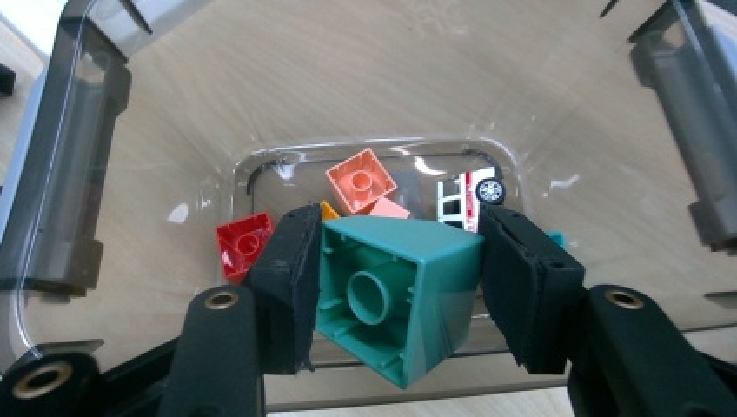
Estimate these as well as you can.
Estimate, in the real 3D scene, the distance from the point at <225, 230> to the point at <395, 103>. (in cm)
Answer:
14.9cm
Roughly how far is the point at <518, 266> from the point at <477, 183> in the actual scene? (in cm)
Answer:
14.2cm
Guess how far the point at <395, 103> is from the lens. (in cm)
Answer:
27.7cm
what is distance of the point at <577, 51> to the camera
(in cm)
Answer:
18.9cm
